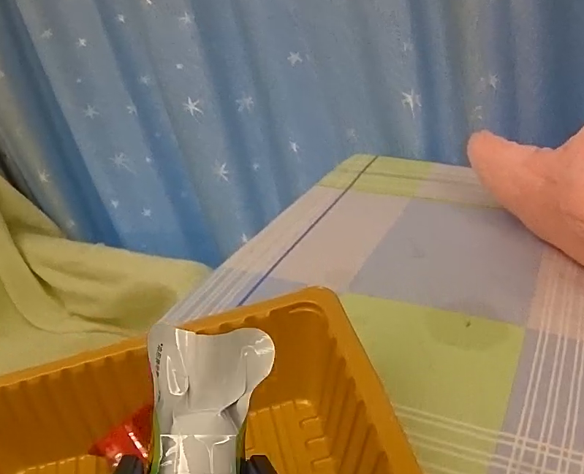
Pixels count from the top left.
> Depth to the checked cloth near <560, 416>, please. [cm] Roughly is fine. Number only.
30
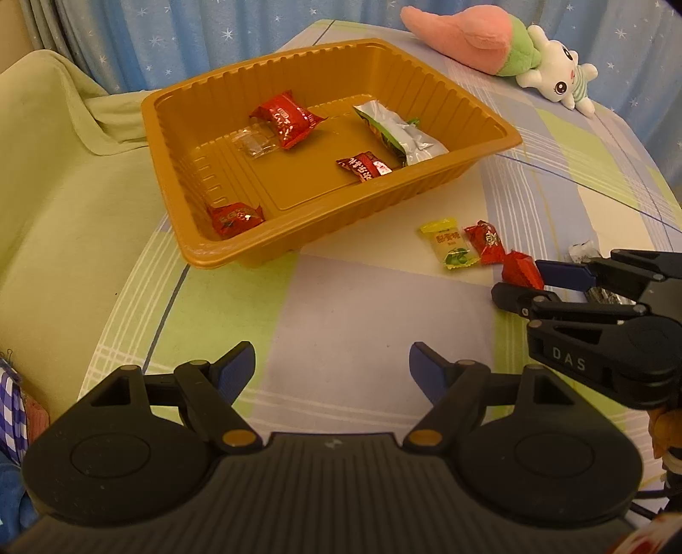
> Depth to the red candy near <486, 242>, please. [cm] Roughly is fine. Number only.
22
